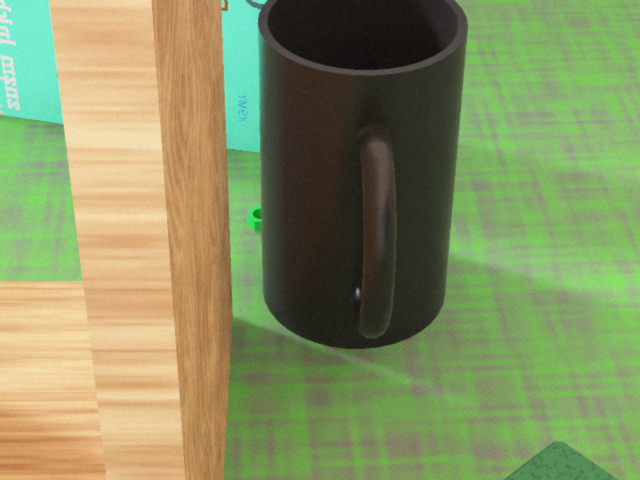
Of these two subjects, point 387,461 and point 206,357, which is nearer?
point 206,357

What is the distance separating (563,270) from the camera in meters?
0.519

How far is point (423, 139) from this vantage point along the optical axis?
1.436 ft

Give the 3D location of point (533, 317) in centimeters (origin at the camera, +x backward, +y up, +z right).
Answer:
(-49.8, -2.8, 7.6)

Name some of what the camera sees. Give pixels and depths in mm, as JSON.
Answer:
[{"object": "mug", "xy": [330, 150], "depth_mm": 435}]

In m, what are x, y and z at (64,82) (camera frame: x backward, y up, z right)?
(-0.233, 0.026, -0.043)

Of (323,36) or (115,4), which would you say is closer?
(115,4)

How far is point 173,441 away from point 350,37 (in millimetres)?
227

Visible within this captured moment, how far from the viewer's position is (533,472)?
403 millimetres

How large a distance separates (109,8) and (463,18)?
23.6cm

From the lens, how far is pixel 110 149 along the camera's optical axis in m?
0.242

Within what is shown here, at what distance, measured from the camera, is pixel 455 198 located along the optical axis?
0.554 meters

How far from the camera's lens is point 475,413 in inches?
18.10

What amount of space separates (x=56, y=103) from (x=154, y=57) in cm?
36.6

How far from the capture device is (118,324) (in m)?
0.266

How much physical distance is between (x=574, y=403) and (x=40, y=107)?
0.861ft

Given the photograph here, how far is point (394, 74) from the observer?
0.417 m

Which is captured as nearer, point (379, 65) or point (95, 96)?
point (95, 96)
